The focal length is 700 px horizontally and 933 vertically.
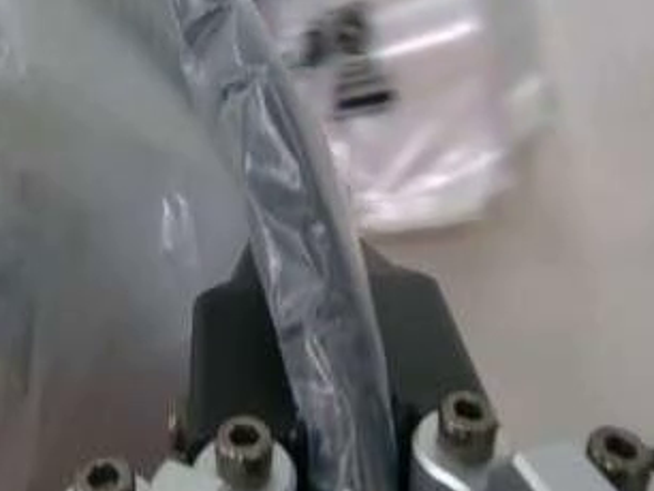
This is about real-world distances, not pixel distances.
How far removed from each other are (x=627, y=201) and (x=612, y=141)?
2.8cm

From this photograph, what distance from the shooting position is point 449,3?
351 millimetres

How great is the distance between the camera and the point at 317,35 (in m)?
0.389

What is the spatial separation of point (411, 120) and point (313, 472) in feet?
0.964

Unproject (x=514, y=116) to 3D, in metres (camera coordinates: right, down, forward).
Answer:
(0.099, -0.052, 0.393)

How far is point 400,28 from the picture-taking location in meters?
0.365

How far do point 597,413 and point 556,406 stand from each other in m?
0.023

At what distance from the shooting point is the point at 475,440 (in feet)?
0.302

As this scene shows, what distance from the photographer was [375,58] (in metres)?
0.377

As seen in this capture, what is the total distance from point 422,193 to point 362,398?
28.8 centimetres

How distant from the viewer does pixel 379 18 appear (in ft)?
1.211

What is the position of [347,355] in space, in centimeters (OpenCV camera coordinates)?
(0.3, 1.1, 9.8)

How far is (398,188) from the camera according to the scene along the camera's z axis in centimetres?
38.6

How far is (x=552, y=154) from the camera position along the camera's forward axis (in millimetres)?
413

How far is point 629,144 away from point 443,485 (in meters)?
0.350

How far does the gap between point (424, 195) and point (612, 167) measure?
0.110 metres

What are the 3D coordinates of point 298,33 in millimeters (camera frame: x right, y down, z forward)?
(-17, -90, 393)

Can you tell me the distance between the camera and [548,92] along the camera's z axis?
15.80 inches
